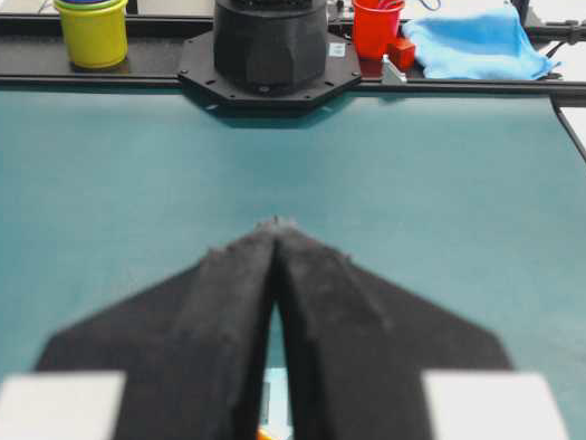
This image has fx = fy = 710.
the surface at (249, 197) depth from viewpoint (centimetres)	64.5
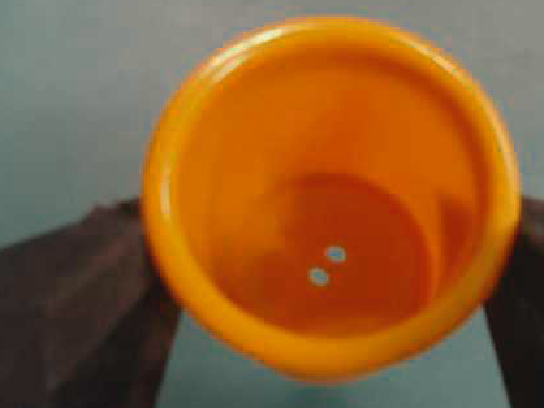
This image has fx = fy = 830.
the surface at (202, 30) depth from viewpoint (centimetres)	23.8
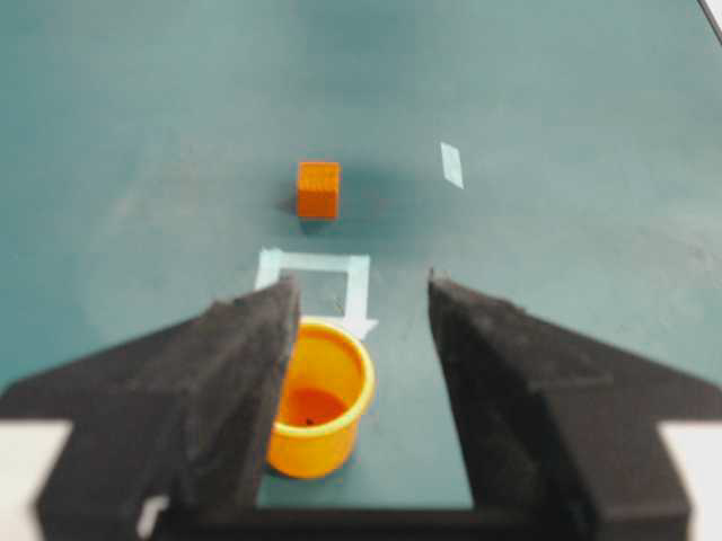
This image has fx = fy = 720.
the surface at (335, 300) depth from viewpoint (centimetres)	40.9
